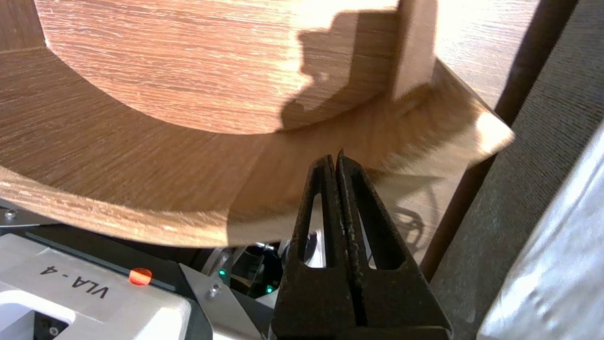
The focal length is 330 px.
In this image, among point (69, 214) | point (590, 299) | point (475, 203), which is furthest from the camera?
point (475, 203)

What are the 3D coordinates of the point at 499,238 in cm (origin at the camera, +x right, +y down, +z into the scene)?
(28.4, 9.9, 46.9)

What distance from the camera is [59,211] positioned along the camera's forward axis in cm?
17.2

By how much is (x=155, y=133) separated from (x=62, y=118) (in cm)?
5.8

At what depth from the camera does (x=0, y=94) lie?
202mm

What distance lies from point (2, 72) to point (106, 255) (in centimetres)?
18.6

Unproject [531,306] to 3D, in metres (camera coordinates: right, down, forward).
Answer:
(0.261, 0.156, 0.367)

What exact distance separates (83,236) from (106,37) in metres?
0.21

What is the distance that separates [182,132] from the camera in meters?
0.24

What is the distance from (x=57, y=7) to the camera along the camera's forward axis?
230 millimetres

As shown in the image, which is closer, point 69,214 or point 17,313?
point 69,214

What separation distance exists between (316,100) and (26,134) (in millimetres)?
179

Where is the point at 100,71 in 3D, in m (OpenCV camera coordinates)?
(-0.155, -0.076, 0.245)

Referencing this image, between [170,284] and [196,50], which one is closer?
[196,50]

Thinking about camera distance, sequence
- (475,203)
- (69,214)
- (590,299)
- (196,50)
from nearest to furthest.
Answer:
(69,214), (196,50), (590,299), (475,203)

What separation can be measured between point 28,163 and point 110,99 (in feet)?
0.30

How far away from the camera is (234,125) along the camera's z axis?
242 millimetres

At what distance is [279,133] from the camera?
23.5cm

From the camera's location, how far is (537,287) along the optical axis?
1.195ft

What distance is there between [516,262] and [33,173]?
19.09 inches

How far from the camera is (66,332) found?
0.24 m

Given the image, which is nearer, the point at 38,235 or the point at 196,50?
the point at 196,50

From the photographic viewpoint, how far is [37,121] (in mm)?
202
